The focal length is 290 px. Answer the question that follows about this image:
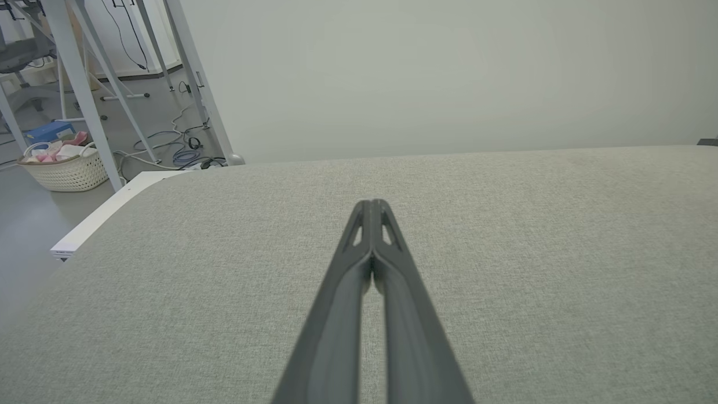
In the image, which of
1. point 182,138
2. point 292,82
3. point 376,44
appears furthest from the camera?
point 182,138

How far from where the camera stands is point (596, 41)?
1.620 ft

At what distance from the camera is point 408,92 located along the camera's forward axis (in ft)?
1.945

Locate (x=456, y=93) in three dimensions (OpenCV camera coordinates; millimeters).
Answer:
(205, -230, 582)

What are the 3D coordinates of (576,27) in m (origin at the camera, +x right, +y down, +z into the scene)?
(0.398, -0.320, 0.484)

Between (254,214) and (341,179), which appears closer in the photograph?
(254,214)

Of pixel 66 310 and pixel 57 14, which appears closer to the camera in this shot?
pixel 66 310

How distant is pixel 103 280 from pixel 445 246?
360 mm

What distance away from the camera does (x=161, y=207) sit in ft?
1.281

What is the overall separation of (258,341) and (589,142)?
30.02 inches

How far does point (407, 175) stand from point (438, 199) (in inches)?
2.77

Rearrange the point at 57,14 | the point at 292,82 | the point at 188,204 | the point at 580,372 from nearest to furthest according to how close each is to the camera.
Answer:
1. the point at 580,372
2. the point at 188,204
3. the point at 292,82
4. the point at 57,14

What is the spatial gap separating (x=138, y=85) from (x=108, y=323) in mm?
3051

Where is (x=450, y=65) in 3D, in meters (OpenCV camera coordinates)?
(0.183, -0.273, 0.550)

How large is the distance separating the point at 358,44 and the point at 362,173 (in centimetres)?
29.6

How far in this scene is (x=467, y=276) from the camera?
0.849ft

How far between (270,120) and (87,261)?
1.482ft

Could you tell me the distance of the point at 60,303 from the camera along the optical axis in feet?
0.899

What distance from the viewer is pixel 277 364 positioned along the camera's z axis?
0.215m

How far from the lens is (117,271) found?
300 mm

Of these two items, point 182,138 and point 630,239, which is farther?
point 182,138

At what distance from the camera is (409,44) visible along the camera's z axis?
0.533 m

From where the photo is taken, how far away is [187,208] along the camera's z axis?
38.1 cm
